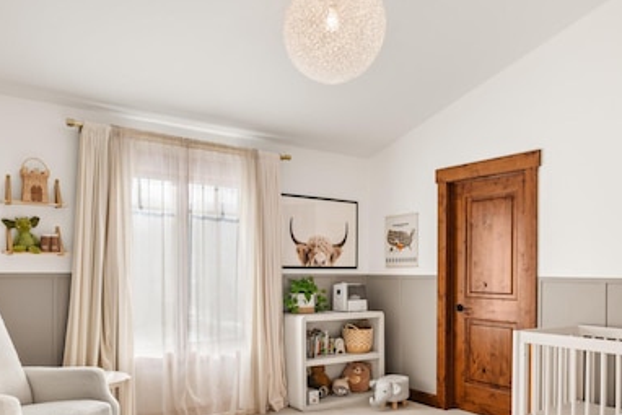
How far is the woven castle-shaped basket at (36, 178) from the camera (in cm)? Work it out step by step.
Endpoints: (34, 157), (34, 204)
Actual size ≈ 30.1 cm
Size in the image = 204 - 157 = 47 px
Focal length ≈ 540 px
Distance = focal length · actual size / size in the image = 540 · 30.1 / 47 = 345.8 cm
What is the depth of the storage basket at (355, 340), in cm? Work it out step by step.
Endpoints: (342, 337), (374, 337)
Actual size ≈ 28.4 cm
Size in the image = 374 - 342 = 32 px
Distance = focal length · actual size / size in the image = 540 · 28.4 / 32 = 479.2 cm
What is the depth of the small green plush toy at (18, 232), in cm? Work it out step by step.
Endpoints: (1, 220), (40, 220)
Actual size ≈ 24.7 cm
Size in the image = 40 - 1 = 39 px
Distance = focal length · actual size / size in the image = 540 · 24.7 / 39 = 342.0 cm
